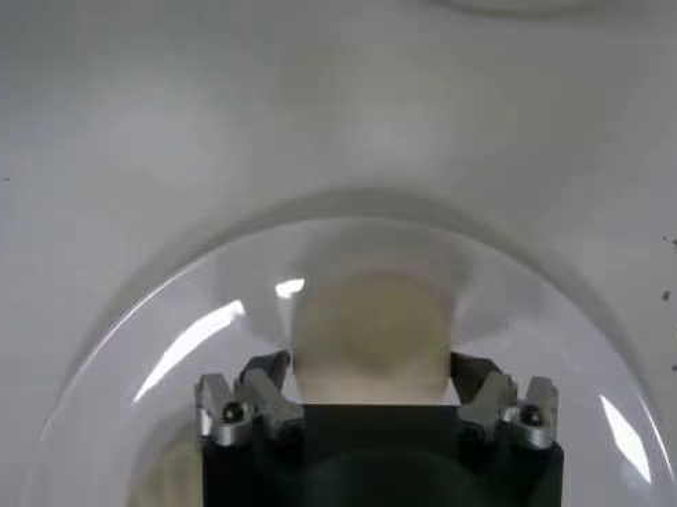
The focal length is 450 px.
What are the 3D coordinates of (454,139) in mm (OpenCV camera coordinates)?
(66, -65, 258)

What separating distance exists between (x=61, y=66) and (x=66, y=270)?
119mm

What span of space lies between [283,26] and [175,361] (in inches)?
7.80

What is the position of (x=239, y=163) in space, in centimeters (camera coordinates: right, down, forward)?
(-5.6, -5.1, 25.6)

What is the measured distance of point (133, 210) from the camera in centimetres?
25.2

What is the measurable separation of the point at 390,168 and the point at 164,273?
5.44 inches

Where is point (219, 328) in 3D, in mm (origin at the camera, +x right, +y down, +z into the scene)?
(-61, 39, 235)

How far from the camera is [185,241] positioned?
0.821ft

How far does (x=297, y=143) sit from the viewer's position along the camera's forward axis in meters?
0.257

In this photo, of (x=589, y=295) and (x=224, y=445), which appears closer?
(x=224, y=445)

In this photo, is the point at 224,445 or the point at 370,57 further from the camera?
the point at 370,57

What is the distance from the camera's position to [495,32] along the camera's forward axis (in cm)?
26.5

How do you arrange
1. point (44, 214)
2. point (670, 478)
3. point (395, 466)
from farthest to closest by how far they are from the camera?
1. point (44, 214)
2. point (670, 478)
3. point (395, 466)

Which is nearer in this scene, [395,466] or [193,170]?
[395,466]

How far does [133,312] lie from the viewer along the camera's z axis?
22.3 centimetres

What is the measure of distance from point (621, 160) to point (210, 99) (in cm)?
24.0

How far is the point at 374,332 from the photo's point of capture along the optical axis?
0.742ft

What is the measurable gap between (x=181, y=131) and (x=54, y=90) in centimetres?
7.8

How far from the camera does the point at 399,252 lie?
0.232 metres

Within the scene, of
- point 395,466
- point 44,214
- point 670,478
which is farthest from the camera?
point 44,214

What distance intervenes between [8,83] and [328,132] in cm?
18.6

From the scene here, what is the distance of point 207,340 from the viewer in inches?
9.24

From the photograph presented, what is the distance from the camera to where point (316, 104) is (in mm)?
260
